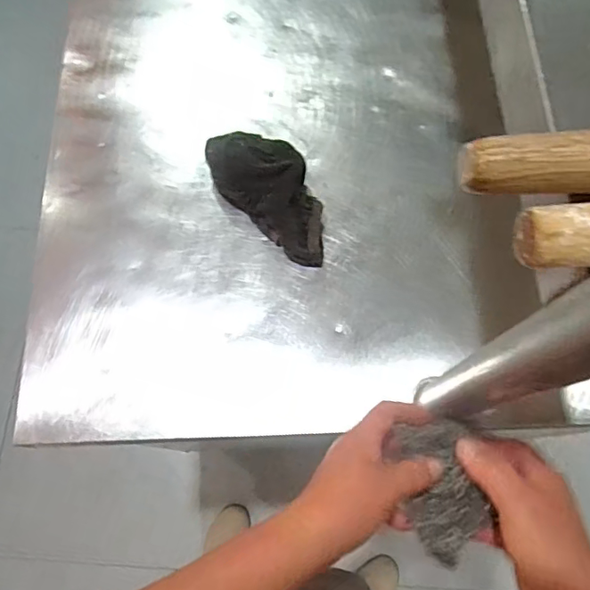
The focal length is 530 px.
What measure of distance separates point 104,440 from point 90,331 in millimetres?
105

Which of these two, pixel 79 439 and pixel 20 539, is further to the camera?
pixel 20 539

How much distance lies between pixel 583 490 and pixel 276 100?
3.658 ft

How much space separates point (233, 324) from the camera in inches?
20.47

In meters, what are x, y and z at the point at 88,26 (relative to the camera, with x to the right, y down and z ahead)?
(-0.234, -0.304, 0.601)

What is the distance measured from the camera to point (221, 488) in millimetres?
1188

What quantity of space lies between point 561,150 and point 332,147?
39.3 centimetres

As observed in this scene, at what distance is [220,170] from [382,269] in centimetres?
18.8

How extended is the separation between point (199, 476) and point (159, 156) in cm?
83.1

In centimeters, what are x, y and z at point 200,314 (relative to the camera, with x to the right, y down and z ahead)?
(-9.3, 1.9, 52.4)

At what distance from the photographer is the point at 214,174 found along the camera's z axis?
54.1cm

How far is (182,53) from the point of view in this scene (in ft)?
1.967

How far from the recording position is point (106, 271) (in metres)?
0.538

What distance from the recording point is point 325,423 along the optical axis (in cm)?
49.3

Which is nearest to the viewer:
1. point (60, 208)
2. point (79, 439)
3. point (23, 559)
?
point (79, 439)

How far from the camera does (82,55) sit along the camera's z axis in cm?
59.5

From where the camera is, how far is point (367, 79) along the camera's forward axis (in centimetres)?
59.1

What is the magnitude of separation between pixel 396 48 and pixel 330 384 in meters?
0.384

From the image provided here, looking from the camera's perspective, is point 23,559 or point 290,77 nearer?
point 290,77

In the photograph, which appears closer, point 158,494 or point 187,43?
point 187,43

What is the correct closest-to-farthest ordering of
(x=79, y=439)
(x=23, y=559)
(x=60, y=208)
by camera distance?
(x=79, y=439), (x=60, y=208), (x=23, y=559)

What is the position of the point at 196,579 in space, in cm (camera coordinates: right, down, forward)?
(-5.9, 17.1, 31.9)

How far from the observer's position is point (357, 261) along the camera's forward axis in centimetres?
53.3
